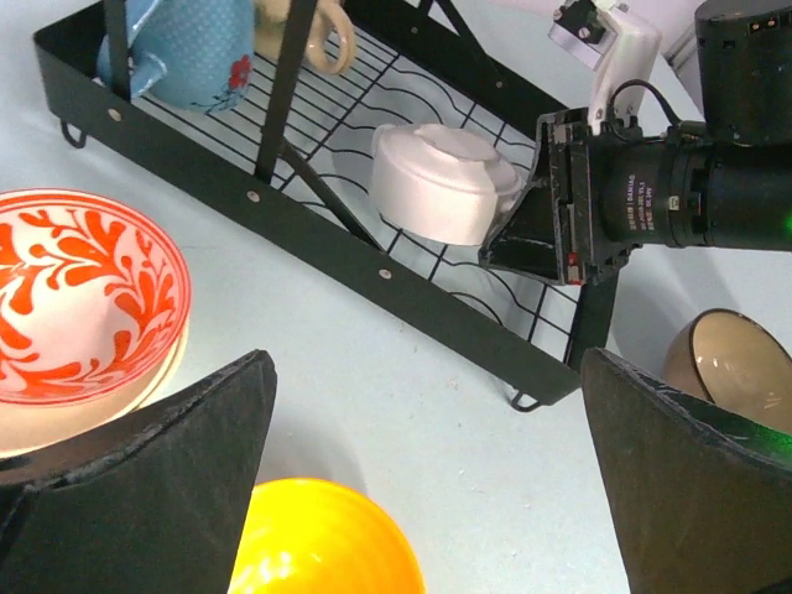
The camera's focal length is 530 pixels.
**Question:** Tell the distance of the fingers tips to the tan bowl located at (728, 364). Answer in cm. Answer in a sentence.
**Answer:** The fingertips are 42.1 centimeters from the tan bowl located at (728, 364).

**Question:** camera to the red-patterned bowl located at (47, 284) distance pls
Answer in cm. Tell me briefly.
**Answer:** Around 28.4 centimeters.

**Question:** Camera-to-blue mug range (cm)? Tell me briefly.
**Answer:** Its depth is about 34.0 centimeters.

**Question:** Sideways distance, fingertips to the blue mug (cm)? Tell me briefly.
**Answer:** I'd say 15.3 centimeters to the left.

